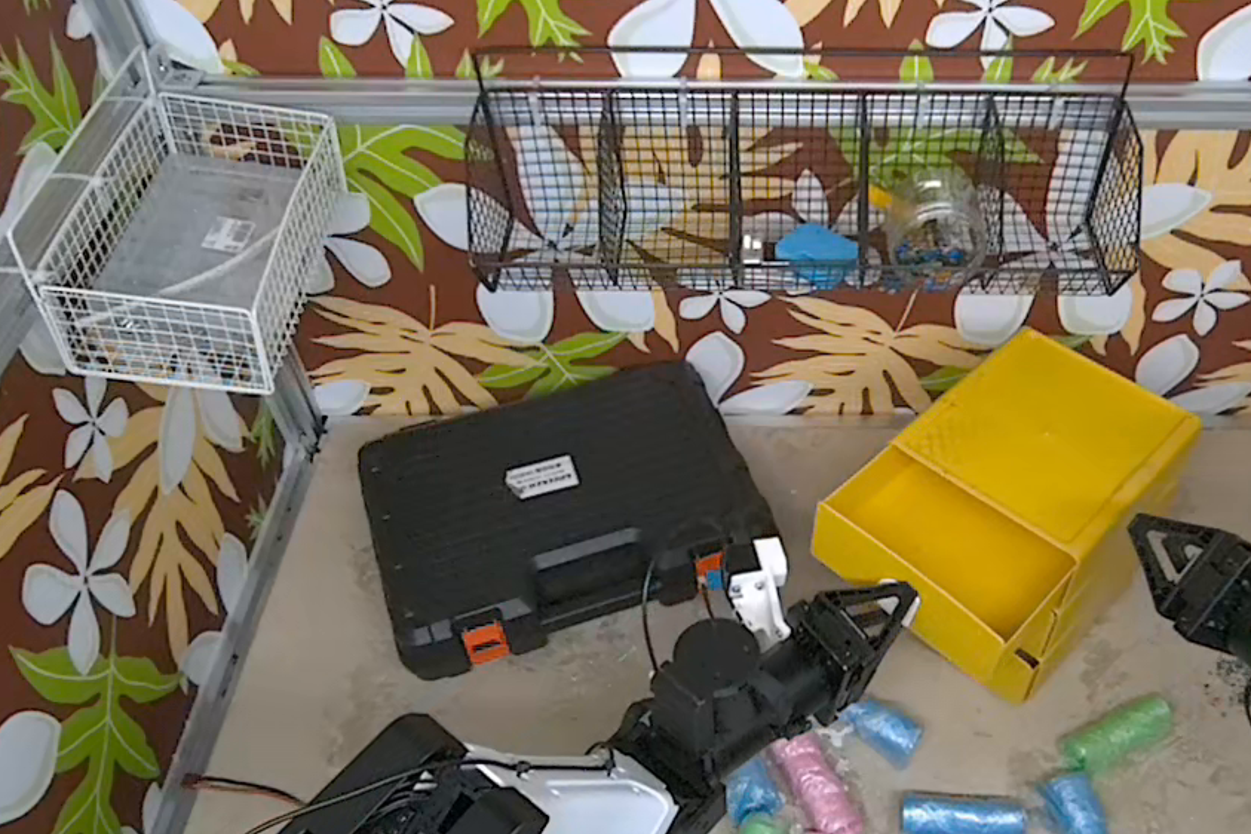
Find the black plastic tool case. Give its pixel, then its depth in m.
(502, 529), 1.057 m
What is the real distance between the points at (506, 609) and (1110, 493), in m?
0.536
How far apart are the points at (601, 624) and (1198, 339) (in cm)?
71.2
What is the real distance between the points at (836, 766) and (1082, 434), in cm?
35.9
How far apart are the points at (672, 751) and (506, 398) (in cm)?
63.7
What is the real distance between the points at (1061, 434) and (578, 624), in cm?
47.9
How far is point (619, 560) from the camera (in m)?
1.043
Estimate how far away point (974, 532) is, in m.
0.933
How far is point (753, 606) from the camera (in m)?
0.827
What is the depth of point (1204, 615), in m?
0.656
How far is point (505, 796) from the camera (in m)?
0.513
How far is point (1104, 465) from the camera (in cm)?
89.7
